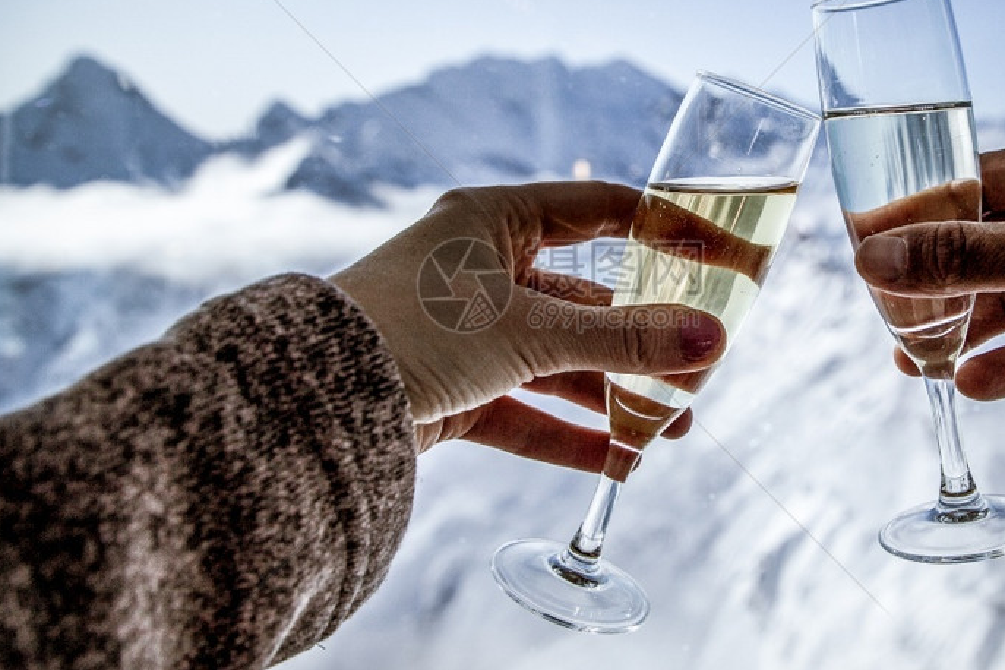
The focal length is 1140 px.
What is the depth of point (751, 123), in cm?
38.4
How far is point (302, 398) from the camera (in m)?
0.297
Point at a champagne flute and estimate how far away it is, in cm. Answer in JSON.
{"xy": [901, 186], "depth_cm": 38.9}
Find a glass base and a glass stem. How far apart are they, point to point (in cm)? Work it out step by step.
Glass base: pixel (966, 530), depth ≈ 39.0 cm
Glass stem: pixel (951, 449), depth ≈ 41.3 cm
Difference in the image plane ≈ 2.4 cm
Depth difference = 41.3 − 39.0 = 2.3 cm
Total distance = √(difference in the image plane² + depth difference²) = √(2.4² + 2.3²) = 3.3 cm
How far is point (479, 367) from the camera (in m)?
0.364
